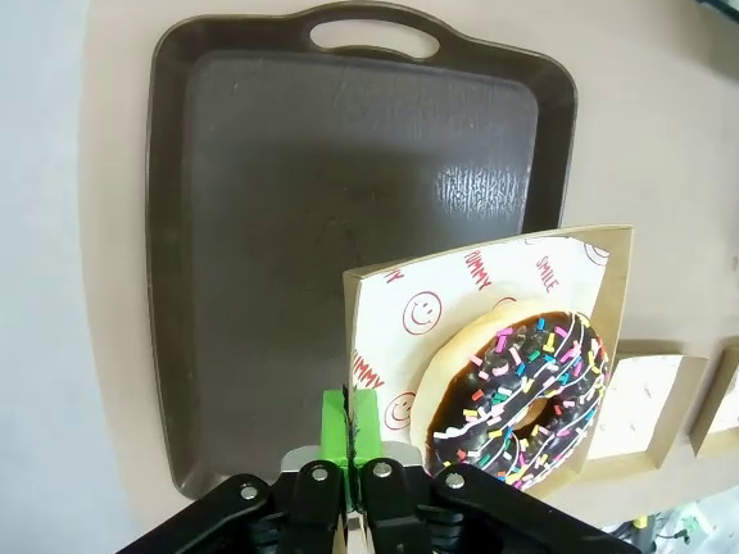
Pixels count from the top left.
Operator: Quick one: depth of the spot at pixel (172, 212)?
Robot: About 31.1 cm
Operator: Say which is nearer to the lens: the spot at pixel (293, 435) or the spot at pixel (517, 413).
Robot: The spot at pixel (517, 413)
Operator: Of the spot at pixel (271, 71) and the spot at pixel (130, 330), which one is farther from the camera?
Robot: The spot at pixel (130, 330)
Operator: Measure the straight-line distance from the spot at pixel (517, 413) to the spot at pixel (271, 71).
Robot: About 25.9 cm
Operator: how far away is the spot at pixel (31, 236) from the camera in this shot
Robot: About 38.3 cm
